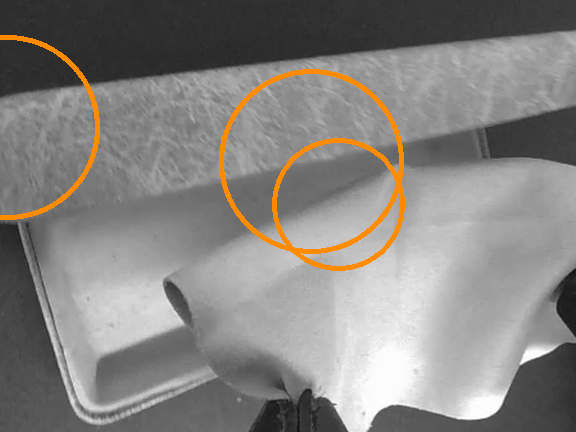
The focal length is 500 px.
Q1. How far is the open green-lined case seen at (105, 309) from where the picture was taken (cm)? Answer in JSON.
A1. {"estimate_cm": 14.8}

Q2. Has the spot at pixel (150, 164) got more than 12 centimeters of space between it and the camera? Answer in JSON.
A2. {"estimate": false}

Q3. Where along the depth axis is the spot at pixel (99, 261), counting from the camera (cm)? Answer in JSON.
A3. {"estimate_cm": 14.8}

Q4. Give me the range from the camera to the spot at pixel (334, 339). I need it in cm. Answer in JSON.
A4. {"estimate_cm": 10.9}

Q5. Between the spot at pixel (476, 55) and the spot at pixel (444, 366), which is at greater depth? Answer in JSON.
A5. {"estimate": "spot at pixel (444, 366)"}

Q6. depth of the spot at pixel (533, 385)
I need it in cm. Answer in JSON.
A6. {"estimate_cm": 22.8}

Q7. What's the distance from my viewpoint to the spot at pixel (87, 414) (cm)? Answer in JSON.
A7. {"estimate_cm": 13.2}

